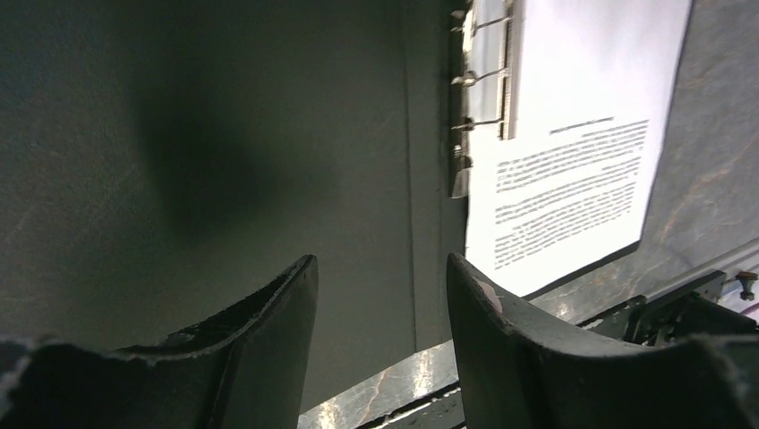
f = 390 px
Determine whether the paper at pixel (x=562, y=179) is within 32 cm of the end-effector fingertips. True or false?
True.
